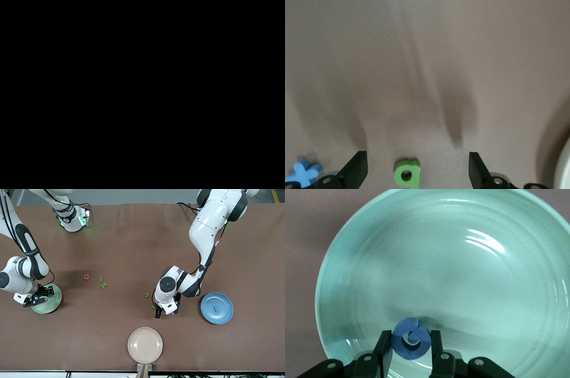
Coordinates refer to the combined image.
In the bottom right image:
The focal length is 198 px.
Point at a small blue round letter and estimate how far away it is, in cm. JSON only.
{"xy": [411, 339], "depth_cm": 14.9}
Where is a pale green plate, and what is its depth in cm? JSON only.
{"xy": [453, 284], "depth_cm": 15.5}
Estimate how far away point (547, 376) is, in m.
0.150
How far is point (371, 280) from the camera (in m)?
0.158
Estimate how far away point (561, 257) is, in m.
0.134
